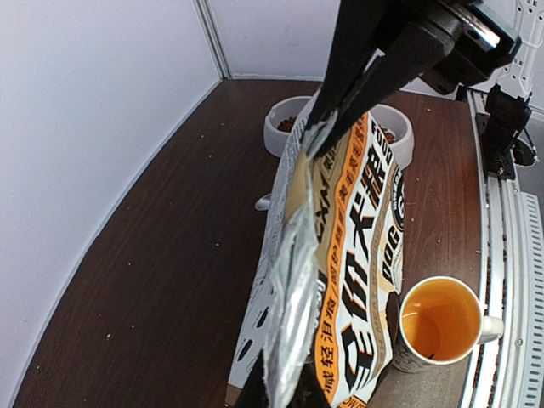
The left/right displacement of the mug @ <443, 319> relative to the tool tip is 19.9 cm to the right.
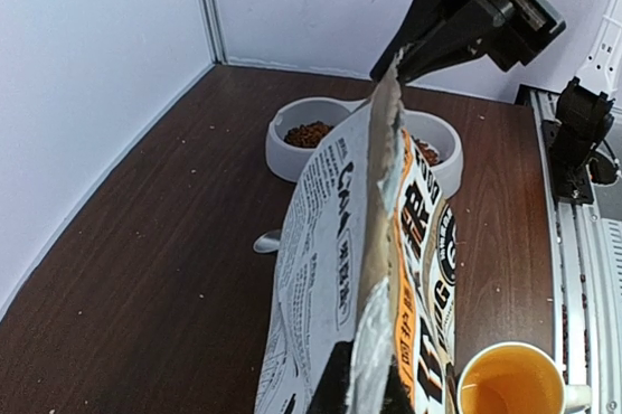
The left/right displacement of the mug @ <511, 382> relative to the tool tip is 14.0 cm to the right.
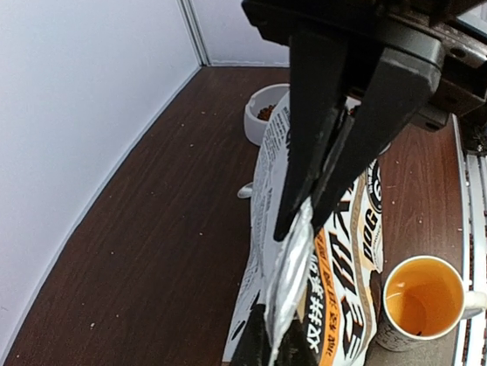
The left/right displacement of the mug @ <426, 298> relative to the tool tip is 19.4 cm to the right.
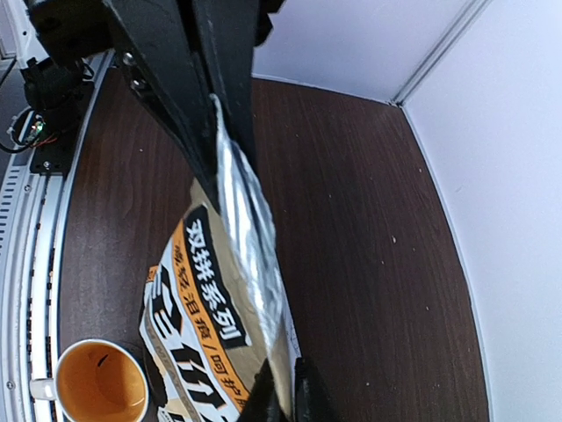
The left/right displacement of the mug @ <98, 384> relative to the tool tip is 22.0 cm to the left.
